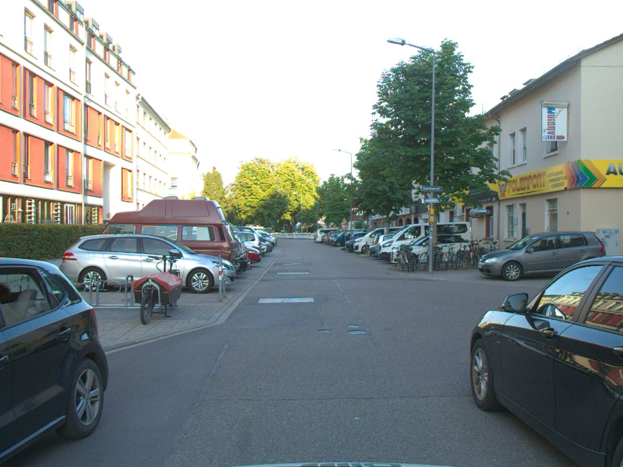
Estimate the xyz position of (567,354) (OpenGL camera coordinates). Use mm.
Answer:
(1605, -722, -3933)

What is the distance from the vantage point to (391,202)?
42.4 m

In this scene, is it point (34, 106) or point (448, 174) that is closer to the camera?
point (448, 174)

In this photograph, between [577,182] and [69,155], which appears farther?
[69,155]

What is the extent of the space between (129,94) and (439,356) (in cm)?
5475

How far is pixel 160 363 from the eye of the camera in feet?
25.1

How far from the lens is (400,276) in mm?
22135

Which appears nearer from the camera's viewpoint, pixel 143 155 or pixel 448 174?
pixel 448 174

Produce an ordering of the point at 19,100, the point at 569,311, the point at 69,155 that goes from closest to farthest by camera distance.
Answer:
the point at 569,311, the point at 19,100, the point at 69,155

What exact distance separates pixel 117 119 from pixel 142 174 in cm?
1020

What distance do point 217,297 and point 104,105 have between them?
3916 centimetres

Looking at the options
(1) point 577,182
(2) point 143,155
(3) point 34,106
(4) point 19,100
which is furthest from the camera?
(2) point 143,155

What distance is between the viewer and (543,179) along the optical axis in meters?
27.6

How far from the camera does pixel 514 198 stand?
31.8 metres

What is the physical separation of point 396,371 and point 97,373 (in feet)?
11.0

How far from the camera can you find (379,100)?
28284 millimetres

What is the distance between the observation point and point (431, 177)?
95.0 feet

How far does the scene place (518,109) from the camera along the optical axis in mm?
31209

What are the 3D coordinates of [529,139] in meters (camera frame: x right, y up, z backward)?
(10.33, 4.26, -29.62)

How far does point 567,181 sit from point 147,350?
2102cm

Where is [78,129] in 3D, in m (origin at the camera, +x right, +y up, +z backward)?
(-16.33, 6.92, -44.13)

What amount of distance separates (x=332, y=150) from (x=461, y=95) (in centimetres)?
2834

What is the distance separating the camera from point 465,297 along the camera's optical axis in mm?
14856
